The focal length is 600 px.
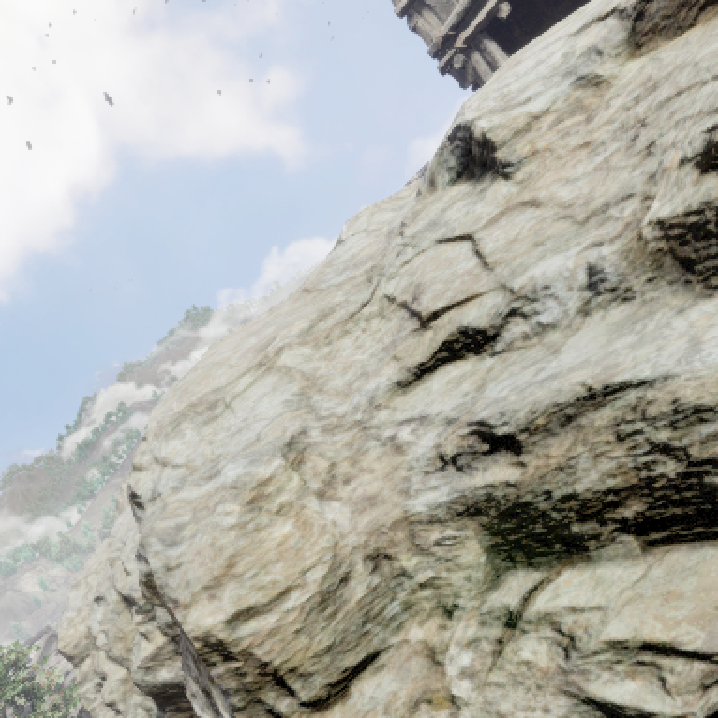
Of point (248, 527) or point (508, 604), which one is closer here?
point (508, 604)

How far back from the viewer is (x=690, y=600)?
2.33 meters

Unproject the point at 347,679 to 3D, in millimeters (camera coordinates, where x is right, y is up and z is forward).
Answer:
(-59, -1551, 2745)

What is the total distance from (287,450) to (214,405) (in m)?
0.97

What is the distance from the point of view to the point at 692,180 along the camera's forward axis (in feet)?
8.70

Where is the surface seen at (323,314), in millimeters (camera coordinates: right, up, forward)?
(-277, 295, 4314)

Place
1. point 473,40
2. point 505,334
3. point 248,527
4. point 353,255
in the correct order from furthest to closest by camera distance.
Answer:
point 473,40
point 353,255
point 505,334
point 248,527

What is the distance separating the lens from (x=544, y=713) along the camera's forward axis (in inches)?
96.7

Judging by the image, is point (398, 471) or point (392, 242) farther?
point (392, 242)

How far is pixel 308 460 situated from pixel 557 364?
4.39 ft

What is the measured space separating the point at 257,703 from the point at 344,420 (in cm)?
157

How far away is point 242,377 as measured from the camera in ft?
13.3

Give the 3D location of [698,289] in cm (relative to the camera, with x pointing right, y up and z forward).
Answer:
(137, 26, 270)

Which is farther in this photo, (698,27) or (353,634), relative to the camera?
(698,27)

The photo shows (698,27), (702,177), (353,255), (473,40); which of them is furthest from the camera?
(473,40)

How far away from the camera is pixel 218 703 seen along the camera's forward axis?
12.2 ft

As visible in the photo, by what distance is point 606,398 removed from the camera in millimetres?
2449

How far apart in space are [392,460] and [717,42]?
2.35 meters

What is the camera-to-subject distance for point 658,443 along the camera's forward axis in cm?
240

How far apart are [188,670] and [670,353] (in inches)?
168

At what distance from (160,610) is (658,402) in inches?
240

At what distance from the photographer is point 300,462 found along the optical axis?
3208 mm

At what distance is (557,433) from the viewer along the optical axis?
2537 millimetres
